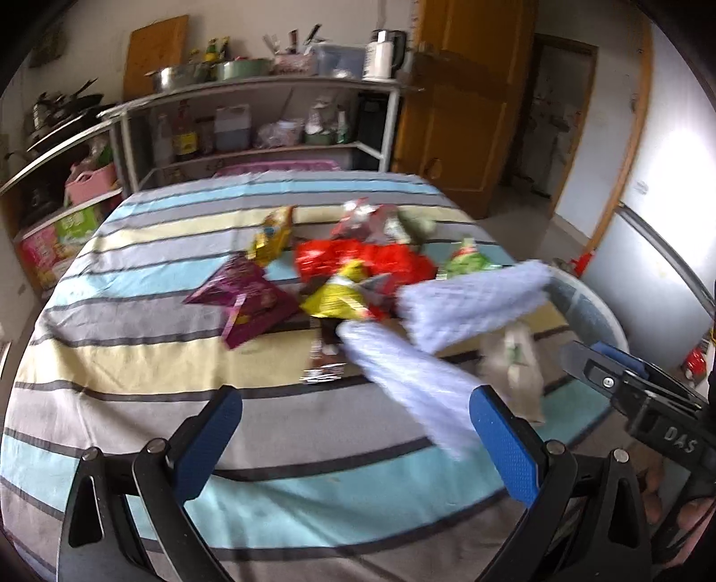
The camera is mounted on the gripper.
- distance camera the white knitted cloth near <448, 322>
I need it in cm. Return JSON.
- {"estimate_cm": 15.2}
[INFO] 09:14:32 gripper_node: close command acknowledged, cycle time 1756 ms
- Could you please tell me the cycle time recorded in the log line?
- 1756 ms
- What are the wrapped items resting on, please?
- A table with a striped cloth
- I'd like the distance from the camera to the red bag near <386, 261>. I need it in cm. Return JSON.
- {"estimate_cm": 18.7}
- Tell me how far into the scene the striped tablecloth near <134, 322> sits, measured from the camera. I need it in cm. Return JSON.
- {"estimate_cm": 17.6}
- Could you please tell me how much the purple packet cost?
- I'm sorry, but I can't tell the packet's price from the photo.
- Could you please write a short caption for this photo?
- A gripper reaches toward colourful wrapped items on a table in a home kitchen.
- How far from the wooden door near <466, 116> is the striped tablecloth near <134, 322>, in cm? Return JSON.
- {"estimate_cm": 152.2}
